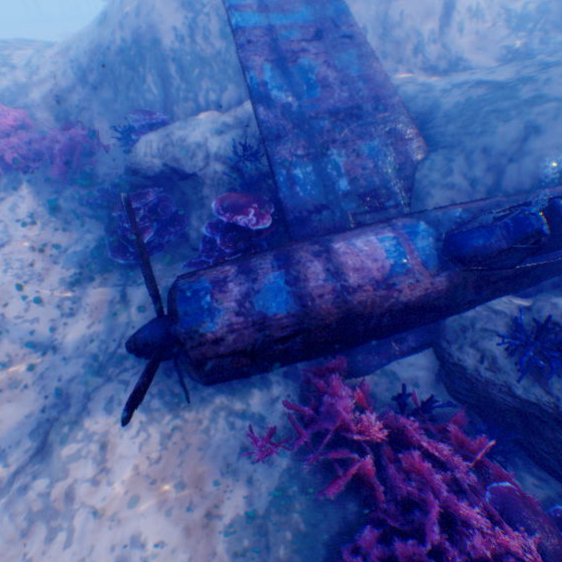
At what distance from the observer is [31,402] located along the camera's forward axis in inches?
156

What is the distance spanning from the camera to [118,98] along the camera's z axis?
742 centimetres

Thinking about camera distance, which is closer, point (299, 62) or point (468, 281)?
point (468, 281)

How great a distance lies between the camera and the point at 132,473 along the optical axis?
137 inches

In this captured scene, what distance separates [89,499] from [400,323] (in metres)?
3.81

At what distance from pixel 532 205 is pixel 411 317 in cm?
217

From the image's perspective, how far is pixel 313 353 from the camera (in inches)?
145

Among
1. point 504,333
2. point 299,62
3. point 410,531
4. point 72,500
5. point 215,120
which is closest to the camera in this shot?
point 410,531

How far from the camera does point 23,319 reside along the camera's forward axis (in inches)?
189

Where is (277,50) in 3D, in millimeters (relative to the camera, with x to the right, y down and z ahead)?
(-71, -3692, 4989)

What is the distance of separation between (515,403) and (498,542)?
1439mm

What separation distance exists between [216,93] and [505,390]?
7.84 meters

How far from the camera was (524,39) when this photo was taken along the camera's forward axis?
23.8 ft

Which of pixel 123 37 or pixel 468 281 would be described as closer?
pixel 468 281

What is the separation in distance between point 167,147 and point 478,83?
5.51m

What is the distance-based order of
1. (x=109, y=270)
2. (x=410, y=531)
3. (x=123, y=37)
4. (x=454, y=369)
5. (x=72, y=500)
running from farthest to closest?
(x=123, y=37), (x=109, y=270), (x=454, y=369), (x=72, y=500), (x=410, y=531)

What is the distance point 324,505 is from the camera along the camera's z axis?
3392 mm

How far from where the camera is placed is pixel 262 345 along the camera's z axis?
11.0ft

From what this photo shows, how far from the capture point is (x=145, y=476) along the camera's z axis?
137 inches

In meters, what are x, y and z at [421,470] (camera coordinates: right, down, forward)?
(1.35, 1.83, 3.23)

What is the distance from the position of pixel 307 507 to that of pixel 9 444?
135 inches

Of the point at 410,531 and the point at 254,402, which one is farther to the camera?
the point at 254,402

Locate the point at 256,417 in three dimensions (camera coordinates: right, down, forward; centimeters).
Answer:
(-32, 167, 397)
